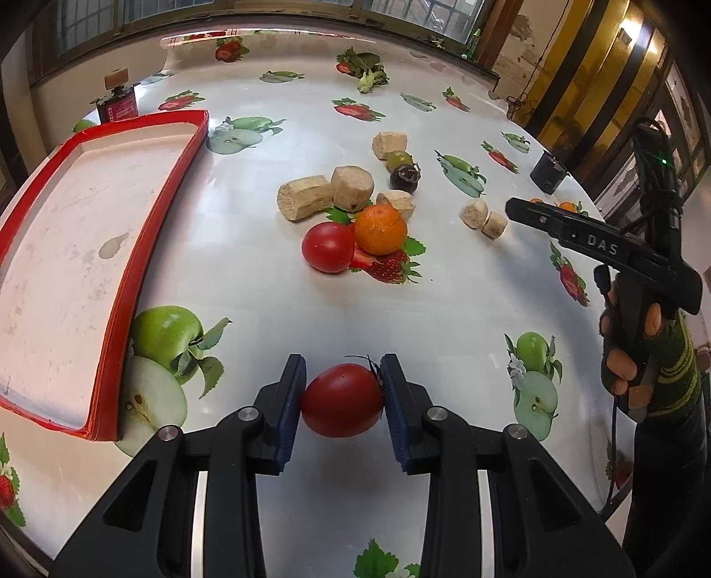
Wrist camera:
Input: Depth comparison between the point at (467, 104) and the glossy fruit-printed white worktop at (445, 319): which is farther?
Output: point at (467, 104)
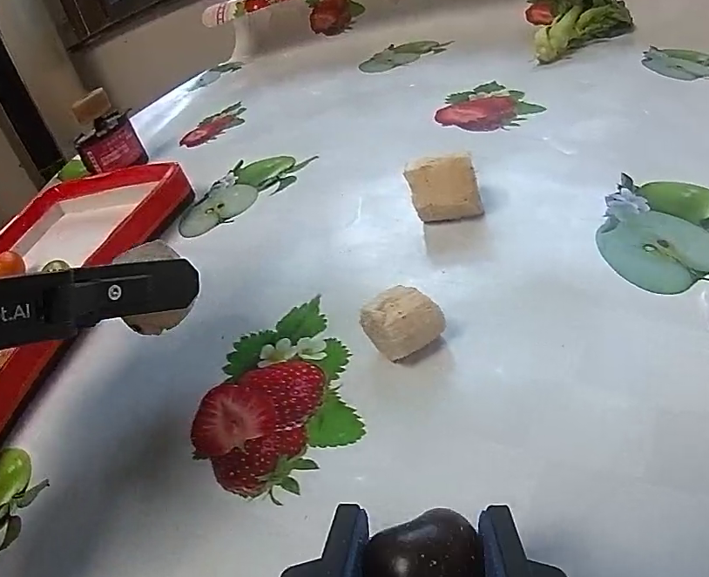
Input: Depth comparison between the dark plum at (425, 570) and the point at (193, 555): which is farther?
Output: point at (193, 555)
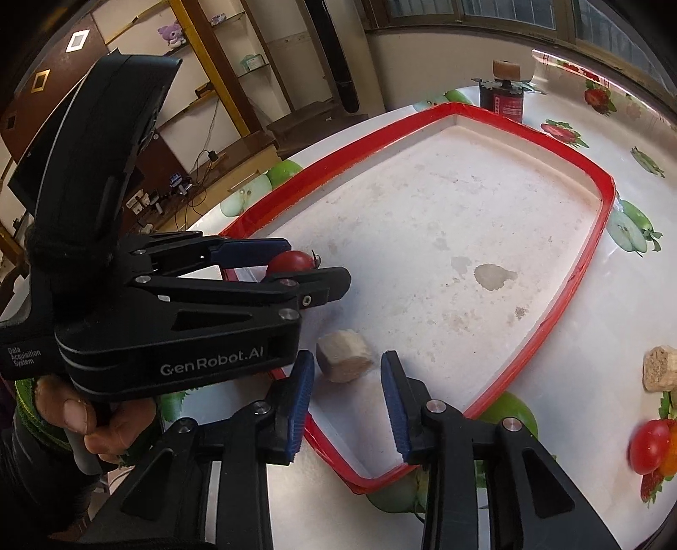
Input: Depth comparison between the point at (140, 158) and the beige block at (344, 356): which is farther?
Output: point at (140, 158)
